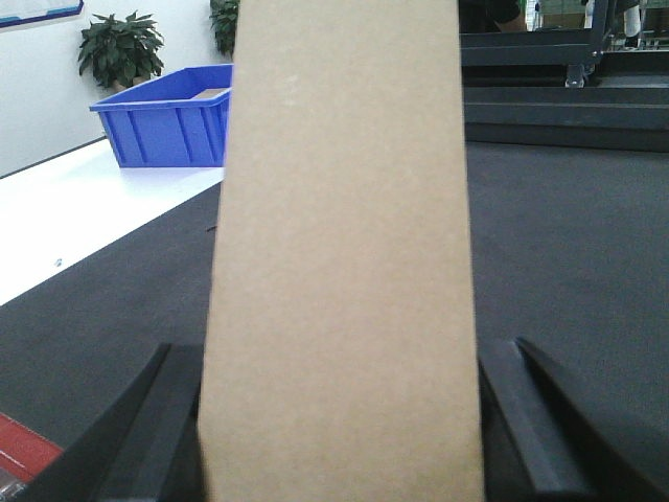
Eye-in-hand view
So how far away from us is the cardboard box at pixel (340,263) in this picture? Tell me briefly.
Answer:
It's roughly 8.6cm from the lens.
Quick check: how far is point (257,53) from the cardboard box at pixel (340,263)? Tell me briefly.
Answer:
I get 4.3cm.
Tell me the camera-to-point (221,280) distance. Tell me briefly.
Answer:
Maybe 8.8cm.
